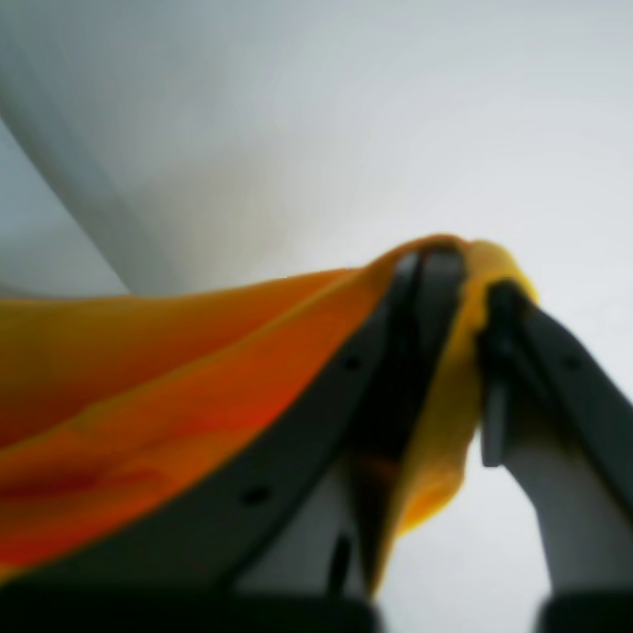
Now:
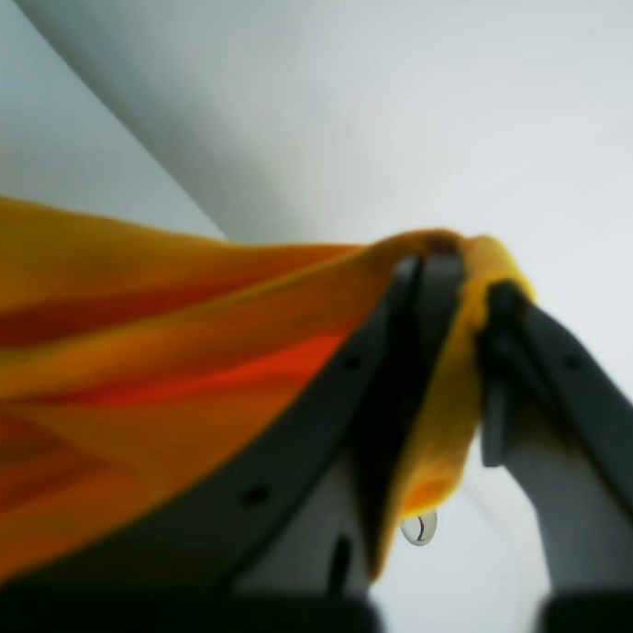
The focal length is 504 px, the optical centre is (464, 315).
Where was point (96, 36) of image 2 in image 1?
[104, 189]
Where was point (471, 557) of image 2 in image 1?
out of view
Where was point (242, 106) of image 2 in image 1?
[226, 262]
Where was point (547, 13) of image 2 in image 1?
[495, 229]
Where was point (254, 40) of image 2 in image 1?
[248, 213]
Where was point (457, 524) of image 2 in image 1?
out of view
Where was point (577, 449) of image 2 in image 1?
on the gripper
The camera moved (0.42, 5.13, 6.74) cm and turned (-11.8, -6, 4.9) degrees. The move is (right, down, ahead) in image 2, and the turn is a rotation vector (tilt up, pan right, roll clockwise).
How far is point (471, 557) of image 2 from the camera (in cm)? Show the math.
In image 1: out of view, so can't triangulate
Depth by eye ≈ 67.2 cm
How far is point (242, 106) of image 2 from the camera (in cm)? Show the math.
In image 1: (226, 262)
Lens distortion: small
Corrected for the turn = (226, 262) rotated by (11.8, 6, -4.9) degrees = (272, 177)
Disparity in y = 177 - 106 = 71 px
Pixels from centre = 177 - 315 = -138 px
Depth = (focal length · move down - pixels from centre · move ahead) / disparity = (504 · 5.13 - (-138) · 6.74) / 71 = (2585.52 - (-930.12)) / 71 = 3515.64 / 71 = 49.5 cm
